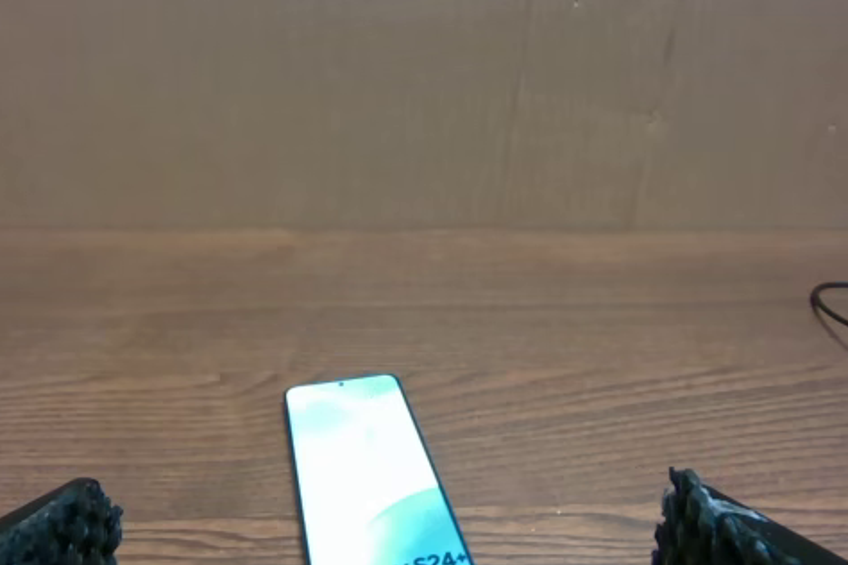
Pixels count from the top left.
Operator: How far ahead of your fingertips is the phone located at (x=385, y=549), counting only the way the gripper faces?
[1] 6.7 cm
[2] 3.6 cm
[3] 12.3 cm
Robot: 3
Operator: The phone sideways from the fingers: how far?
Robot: left by 0.3 cm
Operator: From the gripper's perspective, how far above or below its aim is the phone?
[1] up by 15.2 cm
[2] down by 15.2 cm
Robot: 2
